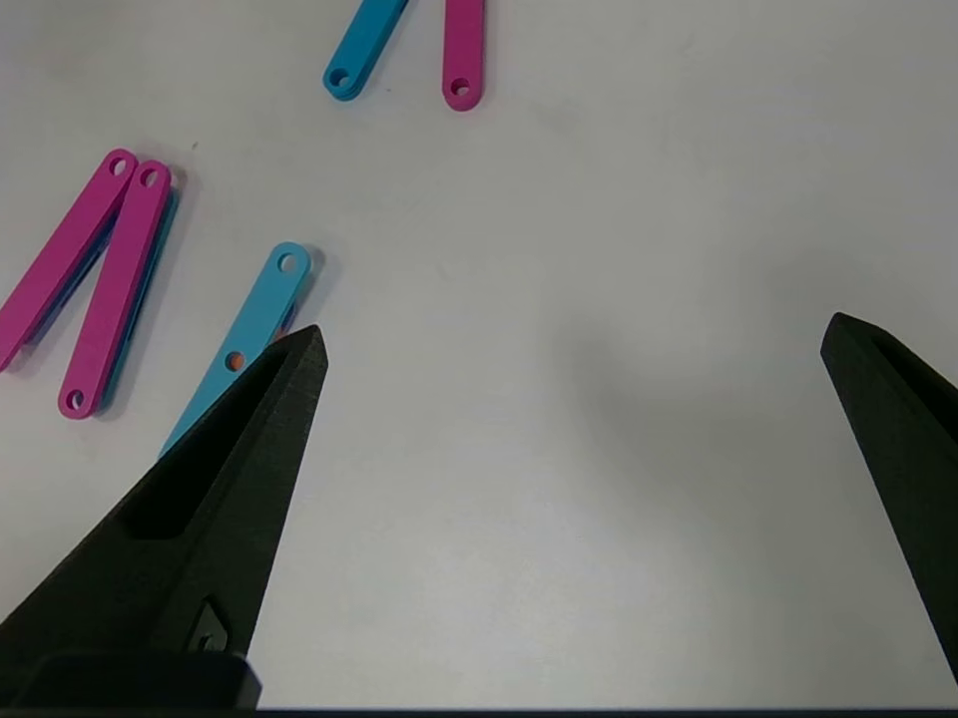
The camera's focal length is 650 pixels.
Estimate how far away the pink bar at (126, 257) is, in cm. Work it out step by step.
Real span ~ 12.8 cm
Endpoints: (74, 418), (158, 162)
Apparent span = sqrt((158 - 74)**2 + (418 - 162)**2) = 269 px
Distance from the camera = focal length * real span / apparent span = 650 * 12.8 / 269 = 30.9 cm
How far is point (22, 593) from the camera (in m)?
0.301
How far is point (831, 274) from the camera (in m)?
0.262
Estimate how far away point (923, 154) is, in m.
0.264
